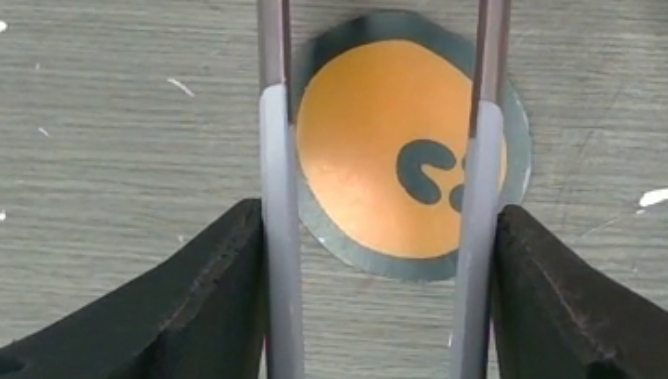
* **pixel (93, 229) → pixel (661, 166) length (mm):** 191
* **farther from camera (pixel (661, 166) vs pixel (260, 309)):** pixel (661, 166)
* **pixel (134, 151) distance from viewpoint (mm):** 272
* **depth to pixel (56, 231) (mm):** 281
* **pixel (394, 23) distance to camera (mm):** 253
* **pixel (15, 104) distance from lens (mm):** 271
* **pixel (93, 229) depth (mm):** 280
